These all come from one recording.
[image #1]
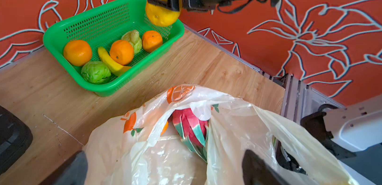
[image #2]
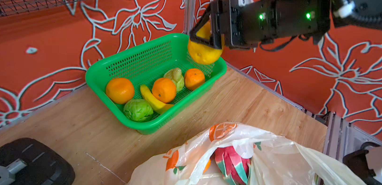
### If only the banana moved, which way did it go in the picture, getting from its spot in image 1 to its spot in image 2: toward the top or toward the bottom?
toward the bottom

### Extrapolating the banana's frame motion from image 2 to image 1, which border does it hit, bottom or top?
top

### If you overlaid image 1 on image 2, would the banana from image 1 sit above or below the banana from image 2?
above

